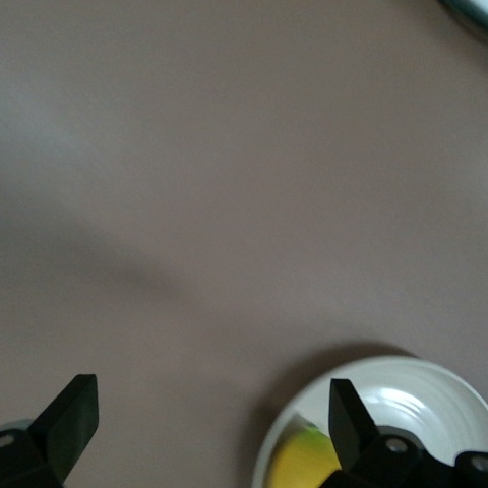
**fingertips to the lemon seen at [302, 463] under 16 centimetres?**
Yes

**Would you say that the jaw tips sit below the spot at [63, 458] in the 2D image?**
No

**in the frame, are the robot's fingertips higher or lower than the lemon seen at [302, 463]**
Higher

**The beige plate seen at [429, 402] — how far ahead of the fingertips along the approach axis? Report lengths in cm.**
10.5

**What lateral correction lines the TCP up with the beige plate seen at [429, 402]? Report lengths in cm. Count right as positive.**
+14.3

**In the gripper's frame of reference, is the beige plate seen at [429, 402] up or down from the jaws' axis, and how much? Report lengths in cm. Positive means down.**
+5.4

